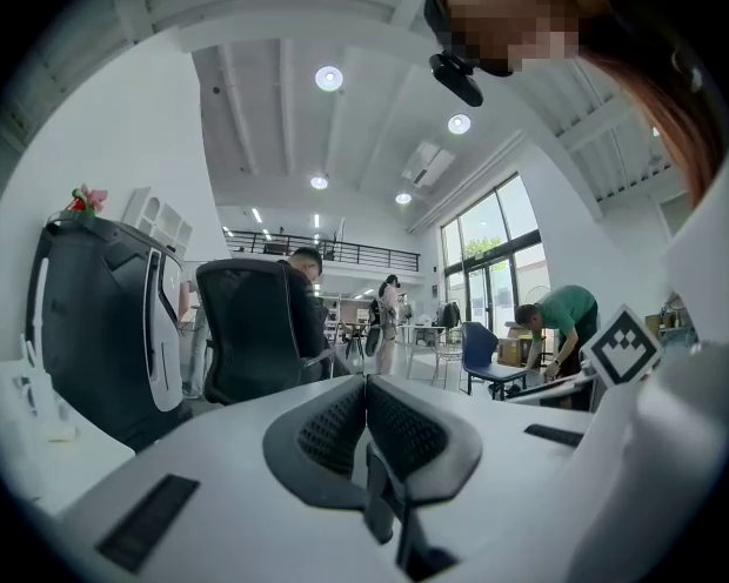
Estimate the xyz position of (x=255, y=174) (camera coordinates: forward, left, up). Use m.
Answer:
(5.123, 3.910, 4.207)

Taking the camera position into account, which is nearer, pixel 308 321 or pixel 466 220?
pixel 308 321

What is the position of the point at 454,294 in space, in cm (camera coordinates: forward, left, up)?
(582.0, -313.2, -10.6)

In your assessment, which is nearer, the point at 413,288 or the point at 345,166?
the point at 345,166

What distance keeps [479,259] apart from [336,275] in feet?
15.582

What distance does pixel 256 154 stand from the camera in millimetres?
4468

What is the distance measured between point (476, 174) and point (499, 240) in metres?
2.028

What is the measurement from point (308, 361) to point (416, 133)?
19.799 ft

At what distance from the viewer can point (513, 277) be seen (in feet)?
12.497

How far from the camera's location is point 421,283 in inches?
280.13

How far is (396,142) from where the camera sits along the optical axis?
433.7cm

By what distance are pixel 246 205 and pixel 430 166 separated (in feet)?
20.630

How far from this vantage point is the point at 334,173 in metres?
5.601

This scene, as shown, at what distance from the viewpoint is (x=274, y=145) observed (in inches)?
168.45

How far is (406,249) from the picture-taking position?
7.325 metres

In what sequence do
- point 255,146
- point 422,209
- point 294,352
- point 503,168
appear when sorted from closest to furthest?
1. point 294,352
2. point 503,168
3. point 255,146
4. point 422,209

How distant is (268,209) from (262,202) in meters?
0.376

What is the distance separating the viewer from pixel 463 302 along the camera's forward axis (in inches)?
212.48

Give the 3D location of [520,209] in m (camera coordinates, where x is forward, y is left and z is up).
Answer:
(3.516, -4.064, 2.128)

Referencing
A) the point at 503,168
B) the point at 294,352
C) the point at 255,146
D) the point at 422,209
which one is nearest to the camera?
the point at 294,352

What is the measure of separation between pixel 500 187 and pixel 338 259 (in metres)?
5.881

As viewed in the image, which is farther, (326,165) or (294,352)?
(326,165)

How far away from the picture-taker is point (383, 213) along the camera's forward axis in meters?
6.849
